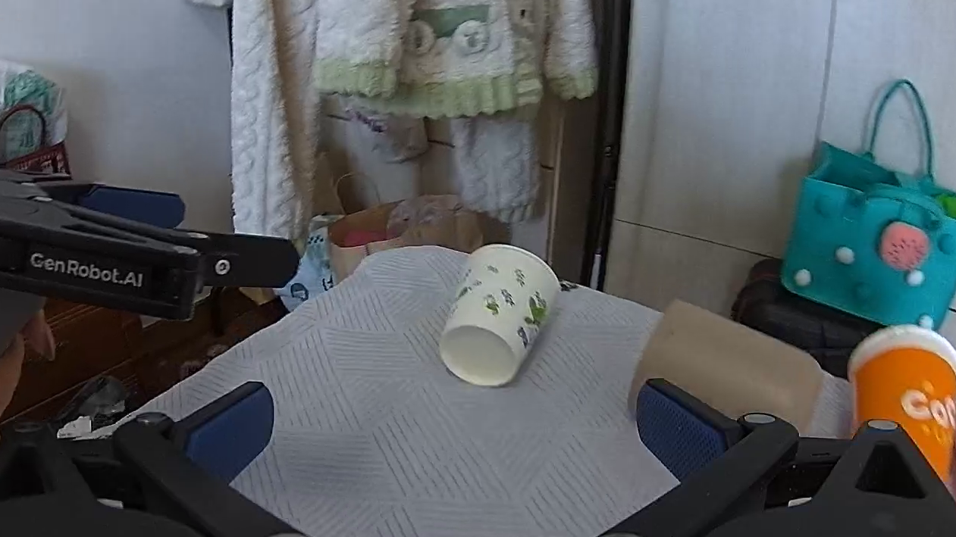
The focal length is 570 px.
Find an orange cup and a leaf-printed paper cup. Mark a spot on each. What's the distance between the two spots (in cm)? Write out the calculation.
Orange cup: at (907, 374), depth: about 25.4 cm
Leaf-printed paper cup: at (506, 296), depth: about 36.1 cm
Gap across the image: about 24.4 cm
Depth gap = 36.1 - 25.4 = 10.7 cm
Distance = sqrt(gap across the image^2 + depth gap^2) = sqrt(24.4^2 + 10.7^2) = 26.6 cm
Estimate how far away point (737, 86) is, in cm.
83.0
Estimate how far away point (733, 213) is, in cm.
91.6
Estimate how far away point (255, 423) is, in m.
0.117
